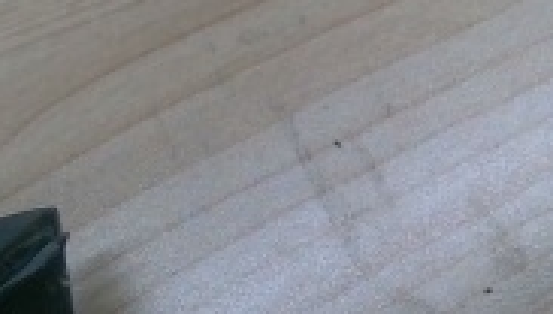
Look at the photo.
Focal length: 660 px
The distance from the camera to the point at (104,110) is 4.5 in.
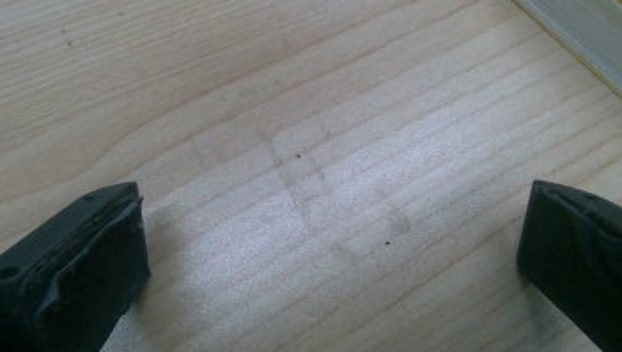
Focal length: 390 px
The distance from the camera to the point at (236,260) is 3.8 in.
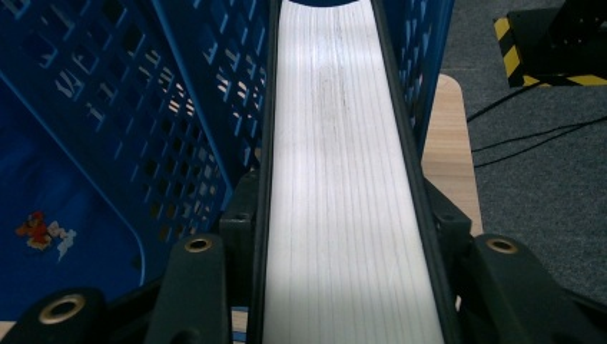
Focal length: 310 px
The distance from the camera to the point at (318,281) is 2.6 in.
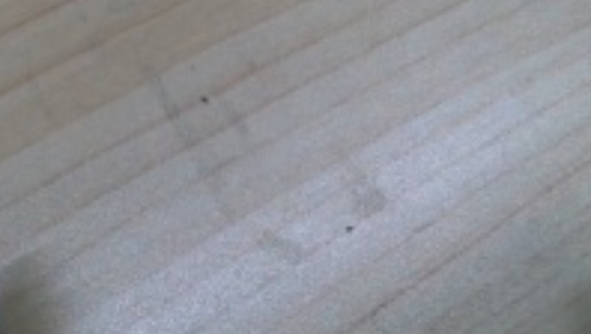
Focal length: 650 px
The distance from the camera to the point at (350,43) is 4.7 in.
